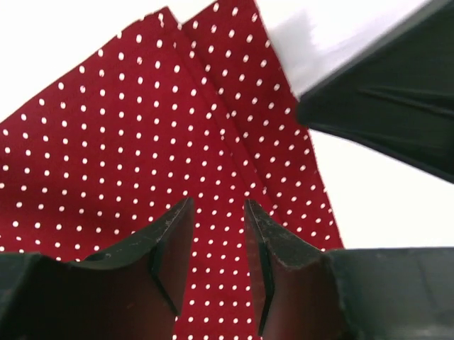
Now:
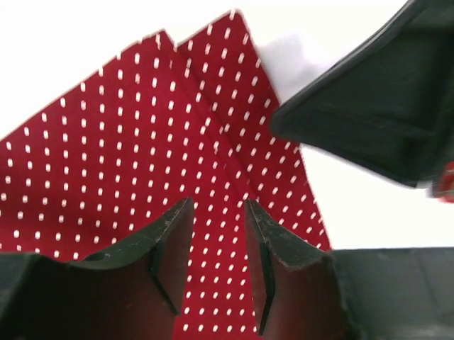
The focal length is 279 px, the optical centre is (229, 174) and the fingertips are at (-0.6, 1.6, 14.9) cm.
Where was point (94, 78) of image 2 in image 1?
[94, 60]
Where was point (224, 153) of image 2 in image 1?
[230, 140]
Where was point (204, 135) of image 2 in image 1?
[210, 121]
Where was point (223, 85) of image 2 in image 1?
[229, 68]
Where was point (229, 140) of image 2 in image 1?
[236, 127]
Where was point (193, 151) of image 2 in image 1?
[198, 138]
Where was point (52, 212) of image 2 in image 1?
[52, 202]
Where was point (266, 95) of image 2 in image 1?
[275, 79]
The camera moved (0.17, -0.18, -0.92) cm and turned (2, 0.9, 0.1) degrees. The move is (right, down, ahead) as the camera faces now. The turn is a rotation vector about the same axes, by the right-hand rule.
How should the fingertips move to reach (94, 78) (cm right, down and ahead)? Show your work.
Match in image 1: (94, 60)
Lens distortion: small
Without the rotation = (94, 60) rotated by (-2, -0.9, -0.1) degrees = (90, 71)
Shift in y = 71 - 78 = -7 px, too small to triangulate
Estimated depth ≈ 19.2 cm
Right of the camera = (x - centre x) × depth / focal length = (94 - 229) × 19.2 / 279 = -9.3 cm
Down from the camera = (y - centre y) × depth / focal length = (78 - 174) × 19.2 / 279 = -6.6 cm
Offset = (right, down, depth) - fingertips = (-9.3, -6.6, 19.2) - (-0.6, 1.6, 14.9) = (-8.7, -8.2, 4.3) cm
Is that point where the fingertips would close? no
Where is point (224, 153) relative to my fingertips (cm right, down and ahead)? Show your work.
Match in image 1: (230, 140)
Lens distortion: small
Without the rotation = (230, 140) rotated by (-2, -0.9, -0.1) degrees = (226, 150)
Shift in y = 150 - 153 = -3 px, too small to triangulate
Estimated depth ≈ 21.4 cm
Right of the camera = (x - centre x) × depth / focal length = (224 - 229) × 21.4 / 279 = -0.4 cm
Down from the camera = (y - centre y) × depth / focal length = (153 - 174) × 21.4 / 279 = -1.6 cm
Offset = (right, down, depth) - fingertips = (-0.4, -1.6, 21.4) - (-0.6, 1.6, 14.9) = (0.2, -3.2, 6.5) cm
Is that point where the fingertips would close? no
